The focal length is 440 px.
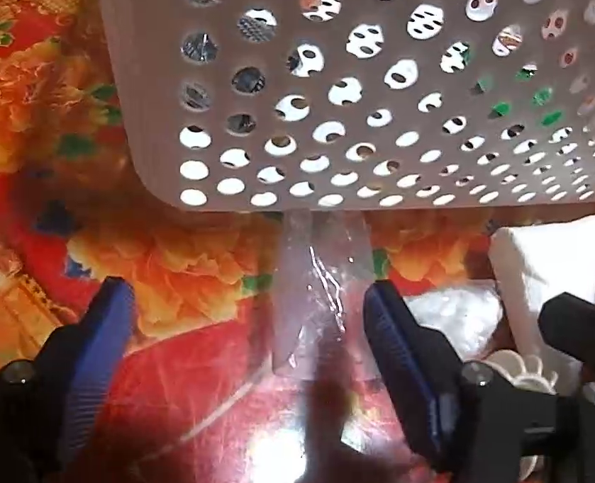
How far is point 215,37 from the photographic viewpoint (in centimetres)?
8.2

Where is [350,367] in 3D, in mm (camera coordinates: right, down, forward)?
(18, 43, 142)

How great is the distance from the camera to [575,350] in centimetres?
12.1

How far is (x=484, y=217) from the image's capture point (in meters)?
0.189

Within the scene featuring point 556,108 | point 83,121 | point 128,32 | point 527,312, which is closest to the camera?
point 128,32

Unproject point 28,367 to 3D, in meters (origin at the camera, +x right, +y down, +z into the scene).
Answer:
(-0.050, 0.026, 0.069)

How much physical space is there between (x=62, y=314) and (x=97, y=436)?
0.043m

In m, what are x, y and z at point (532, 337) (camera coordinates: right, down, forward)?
(0.083, 0.036, 0.135)

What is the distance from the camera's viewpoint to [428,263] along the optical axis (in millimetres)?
170

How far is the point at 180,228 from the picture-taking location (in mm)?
156

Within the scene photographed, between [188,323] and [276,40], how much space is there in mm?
94

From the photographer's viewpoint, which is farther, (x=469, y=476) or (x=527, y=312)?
(x=527, y=312)

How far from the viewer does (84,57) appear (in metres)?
0.192

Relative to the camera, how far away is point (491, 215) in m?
0.190

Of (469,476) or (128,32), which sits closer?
(469,476)

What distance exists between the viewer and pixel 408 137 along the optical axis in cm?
11.8

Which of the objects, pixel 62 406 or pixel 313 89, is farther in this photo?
pixel 313 89

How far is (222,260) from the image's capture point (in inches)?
6.01

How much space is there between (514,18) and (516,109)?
3.5 centimetres

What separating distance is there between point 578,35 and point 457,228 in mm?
107

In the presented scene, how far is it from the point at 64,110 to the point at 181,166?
94 millimetres

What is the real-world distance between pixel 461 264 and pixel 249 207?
0.091 m

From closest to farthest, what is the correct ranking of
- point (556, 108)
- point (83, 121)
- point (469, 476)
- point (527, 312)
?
point (469, 476) < point (556, 108) < point (527, 312) < point (83, 121)
